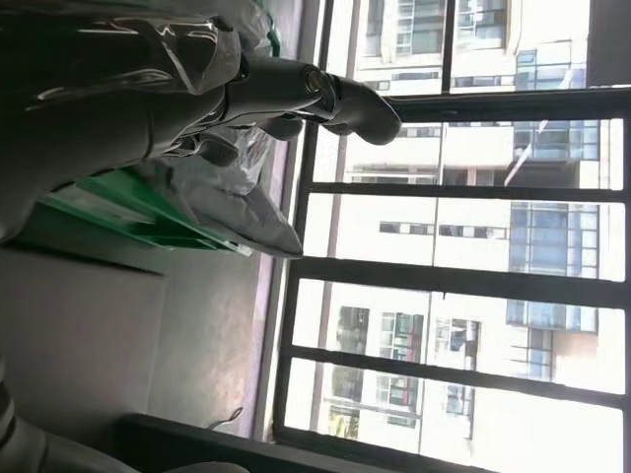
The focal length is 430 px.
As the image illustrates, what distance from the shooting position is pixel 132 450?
1.140ft

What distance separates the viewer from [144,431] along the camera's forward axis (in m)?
0.35

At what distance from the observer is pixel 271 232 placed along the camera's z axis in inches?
11.83

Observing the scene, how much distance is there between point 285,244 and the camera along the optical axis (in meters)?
0.31
